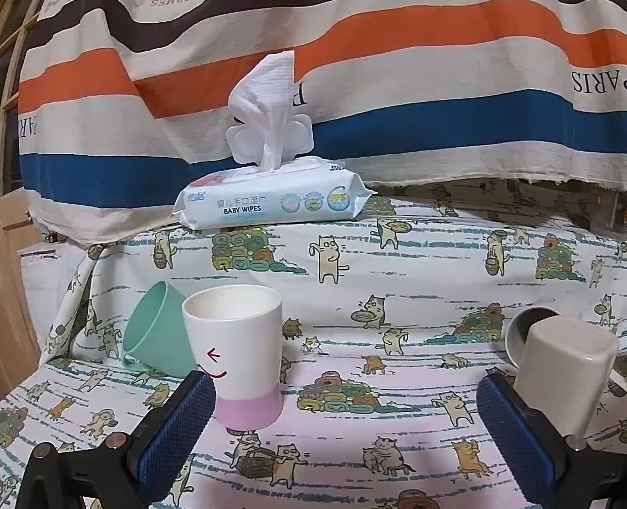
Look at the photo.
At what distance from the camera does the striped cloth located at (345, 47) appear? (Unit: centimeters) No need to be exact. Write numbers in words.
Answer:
Thirty-four centimetres.
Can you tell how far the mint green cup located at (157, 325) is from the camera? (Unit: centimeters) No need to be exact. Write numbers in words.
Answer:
Twenty-seven centimetres.
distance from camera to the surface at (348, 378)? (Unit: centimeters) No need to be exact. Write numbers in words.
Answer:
Thirty centimetres.
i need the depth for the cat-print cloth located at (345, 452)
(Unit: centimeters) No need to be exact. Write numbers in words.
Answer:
Twenty centimetres.
